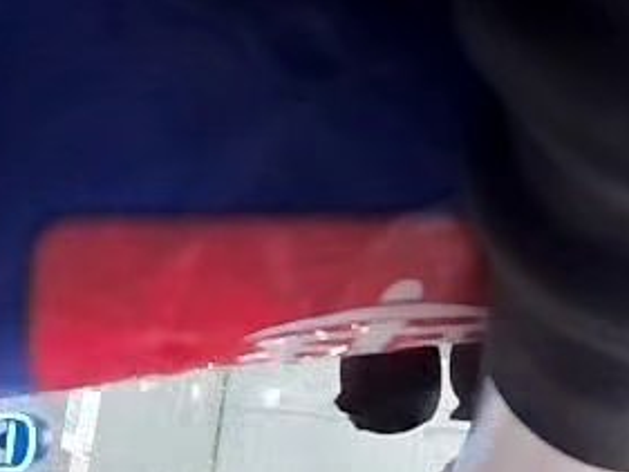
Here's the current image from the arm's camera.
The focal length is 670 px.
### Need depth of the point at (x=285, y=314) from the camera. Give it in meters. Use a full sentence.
Seen from the camera, the point at (x=285, y=314) lies at a depth of 0.10 meters.

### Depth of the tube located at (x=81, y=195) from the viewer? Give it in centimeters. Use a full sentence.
The estimated depth of the tube located at (x=81, y=195) from the camera is 9 centimeters.

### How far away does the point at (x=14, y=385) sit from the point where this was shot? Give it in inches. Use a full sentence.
Looking through the camera, the point at (x=14, y=385) is about 4 inches away.

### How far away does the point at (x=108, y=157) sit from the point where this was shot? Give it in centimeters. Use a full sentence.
From the lens, the point at (x=108, y=157) is about 9 centimeters away.

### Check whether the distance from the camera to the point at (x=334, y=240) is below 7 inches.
yes

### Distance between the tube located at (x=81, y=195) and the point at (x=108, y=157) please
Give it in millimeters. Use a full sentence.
The distance of the tube located at (x=81, y=195) from the point at (x=108, y=157) is about 6 millimeters.

